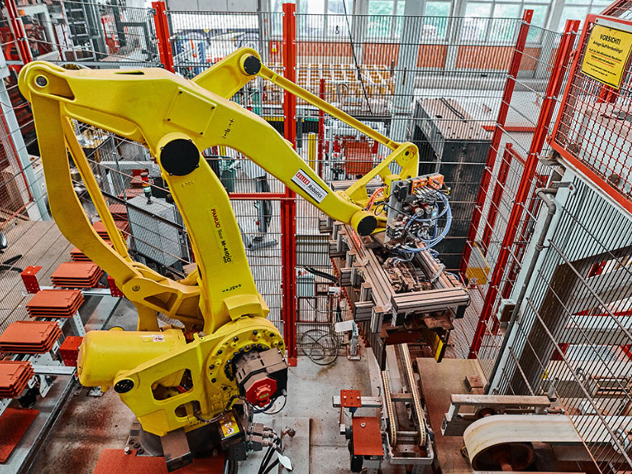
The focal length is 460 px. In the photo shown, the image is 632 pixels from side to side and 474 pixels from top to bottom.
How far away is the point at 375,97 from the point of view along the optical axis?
16.4 ft

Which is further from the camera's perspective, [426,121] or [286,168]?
[426,121]

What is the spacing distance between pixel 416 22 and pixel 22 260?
599 centimetres

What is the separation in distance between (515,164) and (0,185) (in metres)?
6.59

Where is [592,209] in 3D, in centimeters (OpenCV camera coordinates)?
(176, -17, 294)

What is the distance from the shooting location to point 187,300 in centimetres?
386

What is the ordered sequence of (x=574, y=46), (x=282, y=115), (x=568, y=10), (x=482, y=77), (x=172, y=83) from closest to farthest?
(x=172, y=83) → (x=574, y=46) → (x=482, y=77) → (x=282, y=115) → (x=568, y=10)

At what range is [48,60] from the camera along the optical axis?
7288 mm

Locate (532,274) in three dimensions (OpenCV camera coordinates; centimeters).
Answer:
(162, 28, 346)

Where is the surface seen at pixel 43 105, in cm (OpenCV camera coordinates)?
(-158, -76, 263)

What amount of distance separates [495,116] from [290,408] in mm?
3844

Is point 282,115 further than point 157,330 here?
Yes

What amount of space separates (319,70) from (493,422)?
12.3 feet

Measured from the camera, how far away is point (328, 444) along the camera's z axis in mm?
4569

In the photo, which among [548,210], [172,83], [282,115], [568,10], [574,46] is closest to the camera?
[172,83]

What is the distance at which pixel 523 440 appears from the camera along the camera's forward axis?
3.13 m

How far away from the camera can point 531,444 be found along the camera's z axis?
3424mm

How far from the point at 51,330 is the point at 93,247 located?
5.41ft

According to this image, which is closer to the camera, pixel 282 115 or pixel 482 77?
pixel 482 77

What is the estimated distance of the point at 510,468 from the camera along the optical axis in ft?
11.3

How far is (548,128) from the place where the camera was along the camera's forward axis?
411 cm

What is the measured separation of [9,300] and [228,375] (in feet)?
12.9

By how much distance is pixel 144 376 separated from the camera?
3.21 m
